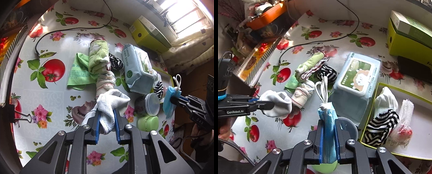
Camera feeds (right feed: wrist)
Operator: Tell me if the surface at 313,35 is nearer to the camera than 100 cm. (yes/no)
Robot: yes
Operator: What's the length of the vector from the surface at 290,130 to the folded blue face mask at 328,126 in centimeters? Use a full sentence.
Robot: In the real scene, the surface at 290,130 and the folded blue face mask at 328,126 are separated by 20.2 cm, point to point.
Operator: Could you estimate how far the folded blue face mask at 328,126 is from the camera in centimeters? Use a full sentence.
Robot: From the viewpoint of this photo, the folded blue face mask at 328,126 is 10.2 cm away.
Operator: What's the z-distance of the surface at 299,70 from the camera in centimeters? Use a full sentence.
Robot: The camera sees the surface at 299,70 at a depth of 25.6 cm.
Operator: Work out how far the surface at 395,150 is from the camera's viewpoint. Report lengths in centimeters. Use a full sentence.
Robot: Seen from the camera, the surface at 395,150 lies at a depth of 16.3 cm.
